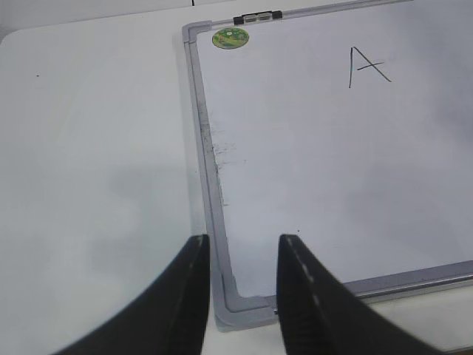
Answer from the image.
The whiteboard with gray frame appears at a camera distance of 16.2 inches.
